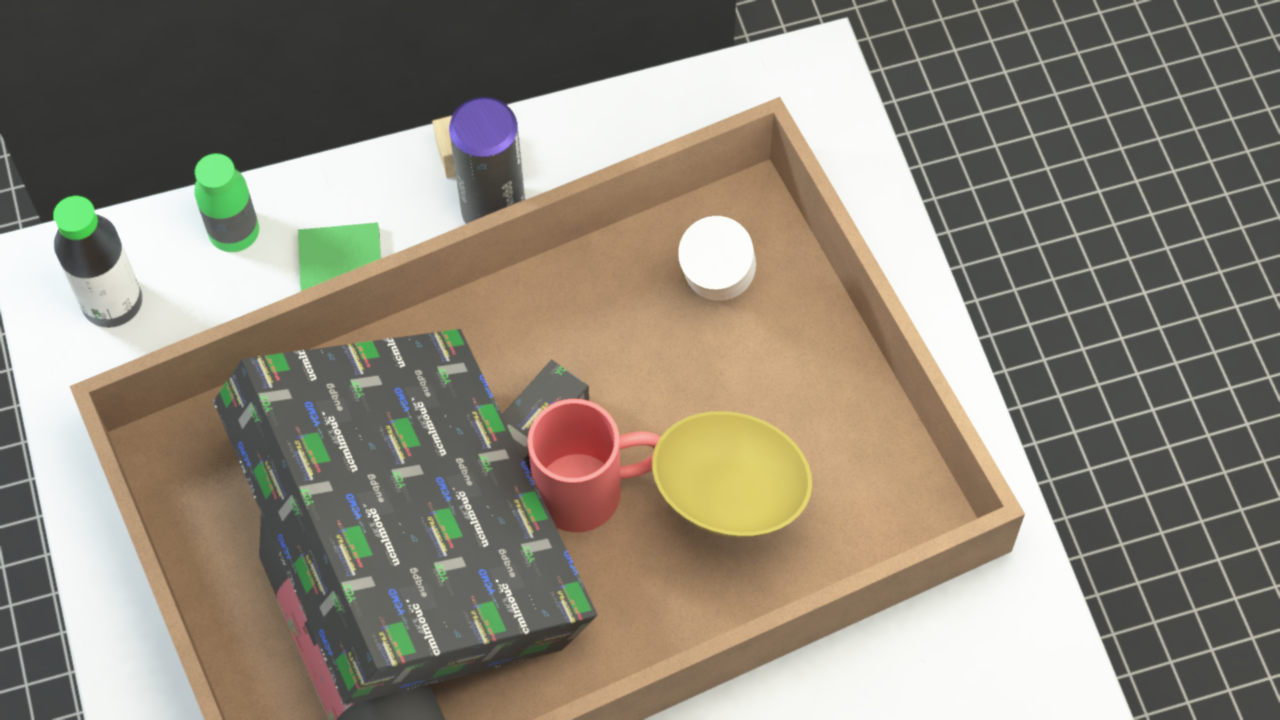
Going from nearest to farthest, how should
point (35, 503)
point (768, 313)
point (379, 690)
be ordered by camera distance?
point (379, 690)
point (768, 313)
point (35, 503)

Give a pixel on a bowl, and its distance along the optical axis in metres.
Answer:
[731, 474], 1.799 metres

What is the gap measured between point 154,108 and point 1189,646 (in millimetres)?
1178

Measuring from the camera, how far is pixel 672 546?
182.4 centimetres

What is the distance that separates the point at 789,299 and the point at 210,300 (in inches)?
18.28

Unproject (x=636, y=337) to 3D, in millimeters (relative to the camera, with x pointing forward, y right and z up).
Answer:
(1903, -3, 18)

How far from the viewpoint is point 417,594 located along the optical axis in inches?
66.06

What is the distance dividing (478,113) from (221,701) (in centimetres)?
48.4

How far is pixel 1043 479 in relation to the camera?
8.294 ft

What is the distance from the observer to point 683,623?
1.797 metres

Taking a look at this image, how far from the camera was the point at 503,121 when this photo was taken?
1.840 metres

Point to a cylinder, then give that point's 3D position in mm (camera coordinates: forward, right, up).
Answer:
(717, 258), at (1841, 60, 78)

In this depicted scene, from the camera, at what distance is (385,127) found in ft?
8.342

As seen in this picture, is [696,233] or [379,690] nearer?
[379,690]

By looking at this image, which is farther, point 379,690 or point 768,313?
point 768,313

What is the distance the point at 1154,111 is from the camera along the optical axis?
2730 mm

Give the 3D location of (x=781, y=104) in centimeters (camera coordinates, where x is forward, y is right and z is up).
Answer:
(191.5, 11.3, 20.4)

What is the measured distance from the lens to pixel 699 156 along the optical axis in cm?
191.8

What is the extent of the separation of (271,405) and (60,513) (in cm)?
24.4
